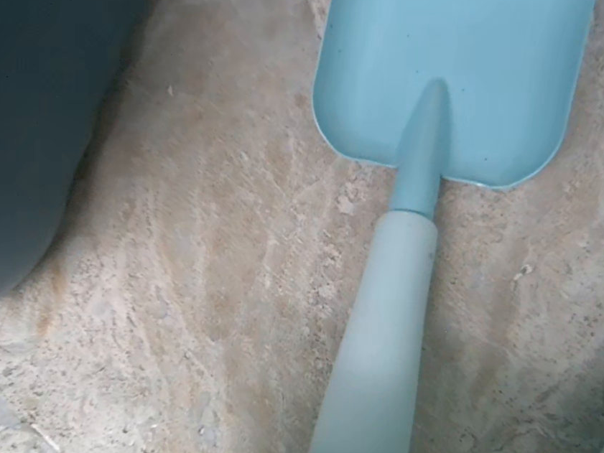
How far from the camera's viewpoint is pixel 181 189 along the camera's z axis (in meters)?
0.15

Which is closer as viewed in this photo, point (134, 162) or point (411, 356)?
point (411, 356)

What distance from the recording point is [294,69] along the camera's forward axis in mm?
159

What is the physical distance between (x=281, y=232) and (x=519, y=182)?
69 millimetres

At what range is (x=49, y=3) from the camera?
0.358 feet

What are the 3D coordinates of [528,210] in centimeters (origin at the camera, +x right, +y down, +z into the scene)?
(6.4, -0.3, 13.9)

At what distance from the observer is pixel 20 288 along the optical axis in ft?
0.49

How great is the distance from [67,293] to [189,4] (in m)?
0.10

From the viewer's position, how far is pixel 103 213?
0.15 meters

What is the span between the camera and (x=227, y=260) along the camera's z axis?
14.5 cm

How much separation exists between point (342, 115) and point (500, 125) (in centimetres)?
4.5

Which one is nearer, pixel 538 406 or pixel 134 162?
pixel 538 406

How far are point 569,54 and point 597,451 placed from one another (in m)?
0.10

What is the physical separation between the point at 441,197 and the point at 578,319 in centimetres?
4.8

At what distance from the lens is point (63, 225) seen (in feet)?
0.50

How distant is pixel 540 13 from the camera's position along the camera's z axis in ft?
0.47

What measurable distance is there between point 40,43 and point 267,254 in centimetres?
7.3

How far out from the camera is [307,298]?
0.456 ft

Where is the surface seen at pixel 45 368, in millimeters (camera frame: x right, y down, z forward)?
(-77, 40, 142)

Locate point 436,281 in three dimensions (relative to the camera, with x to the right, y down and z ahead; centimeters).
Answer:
(3.8, 1.5, 13.7)
